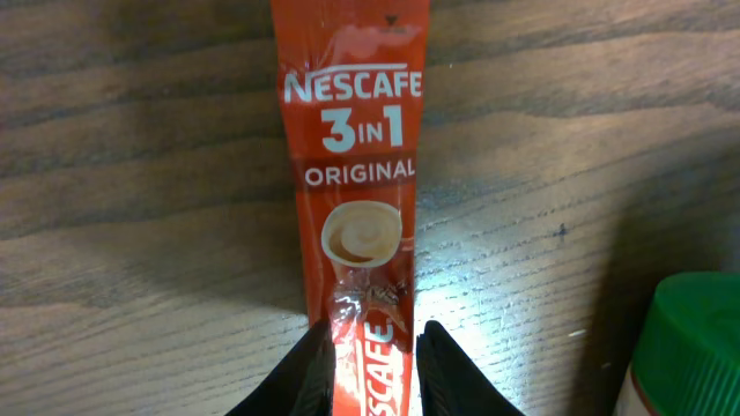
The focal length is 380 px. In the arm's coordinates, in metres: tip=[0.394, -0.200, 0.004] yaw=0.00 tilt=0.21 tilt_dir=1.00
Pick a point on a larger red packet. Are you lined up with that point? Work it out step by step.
Larger red packet: pixel (350, 41)
Going straight down, the gripper lands at: (369, 340)
Error right in the picture: about -0.005 m
Error up in the picture: about 0.070 m
Picture right, in the arm's axes = (cos(yaw), sin(yaw)) = (cos(0.00), sin(0.00)) = (1.000, 0.000)
Picture up, in the arm's axes = (-sin(yaw), cos(yaw)) = (0.000, 1.000)
Move = error right * picture right + error up * picture up = -0.005 * (1.000, 0.000) + 0.070 * (0.000, 1.000) = (-0.005, 0.070) m
New position = tip + move = (0.394, -0.200) + (-0.005, 0.070) = (0.389, -0.130) m
Distance to move = sqrt((-0.005)^2 + 0.070^2) = 0.070 m
Lined up (within 0.02 m)? 0.070 >= 0.02, so no
